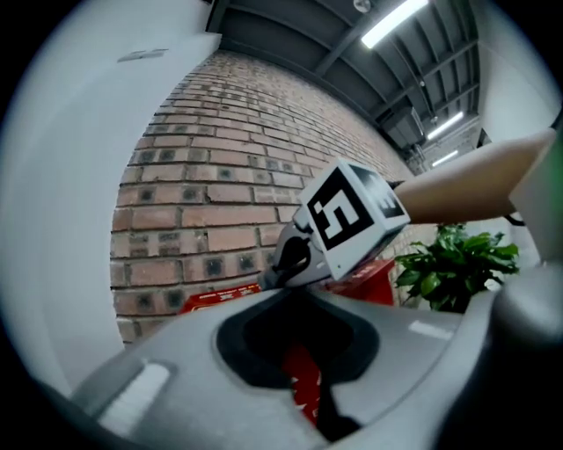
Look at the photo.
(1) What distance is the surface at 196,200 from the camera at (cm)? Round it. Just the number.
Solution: 28
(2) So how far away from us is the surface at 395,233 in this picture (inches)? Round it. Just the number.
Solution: 4
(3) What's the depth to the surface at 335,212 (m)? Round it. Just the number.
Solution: 0.10
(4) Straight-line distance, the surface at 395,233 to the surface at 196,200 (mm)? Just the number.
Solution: 363
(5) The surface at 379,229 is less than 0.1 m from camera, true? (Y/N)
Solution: Y
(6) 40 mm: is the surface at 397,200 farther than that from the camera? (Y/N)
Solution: Y
